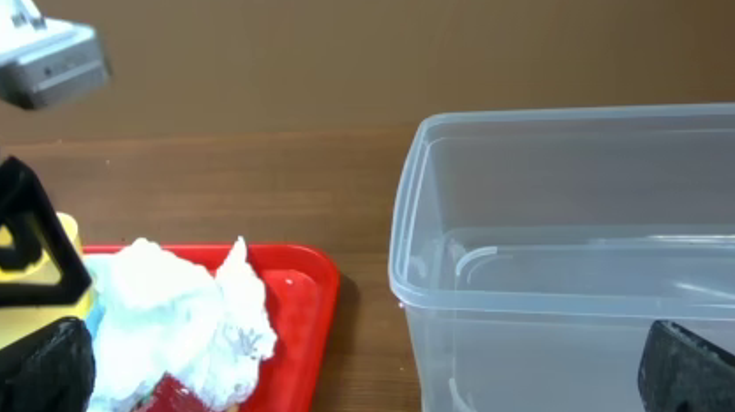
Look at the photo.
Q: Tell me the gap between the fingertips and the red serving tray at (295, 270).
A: 327 millimeters
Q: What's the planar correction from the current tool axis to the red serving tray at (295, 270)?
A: left: 53 millimeters / down: 187 millimeters
